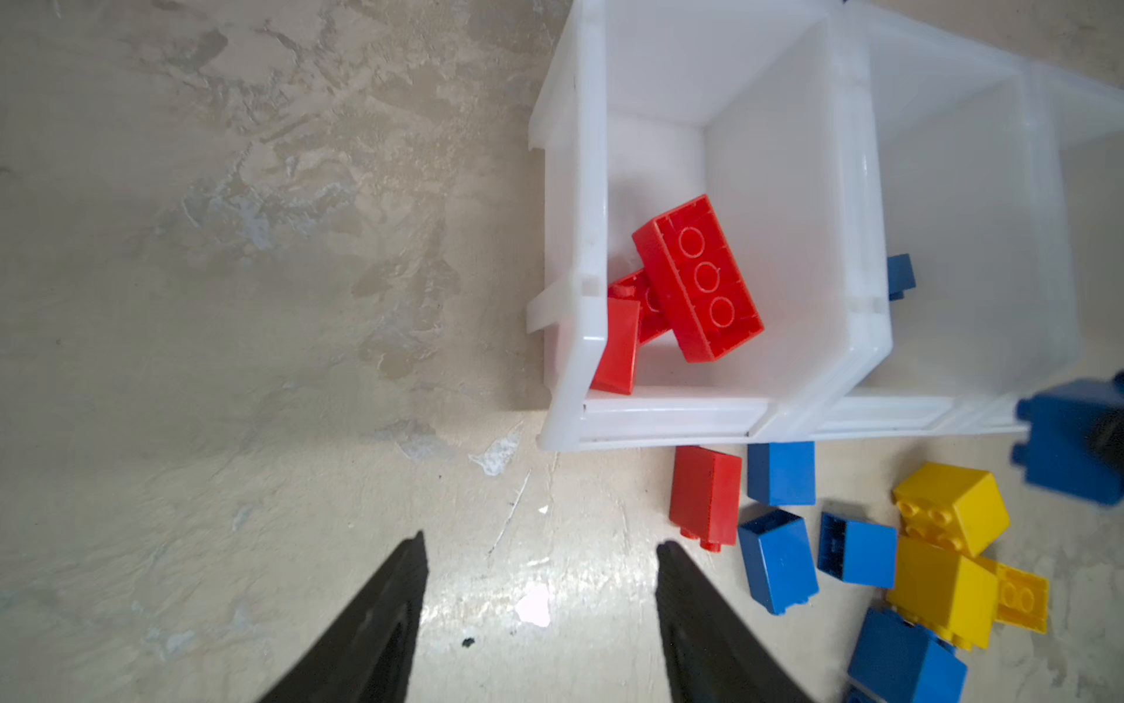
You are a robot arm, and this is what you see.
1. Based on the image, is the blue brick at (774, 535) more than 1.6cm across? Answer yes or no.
Yes
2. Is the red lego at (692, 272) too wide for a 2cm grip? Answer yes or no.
Yes
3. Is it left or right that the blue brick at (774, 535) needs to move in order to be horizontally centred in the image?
Left
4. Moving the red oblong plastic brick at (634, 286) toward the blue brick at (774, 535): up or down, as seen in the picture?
Down
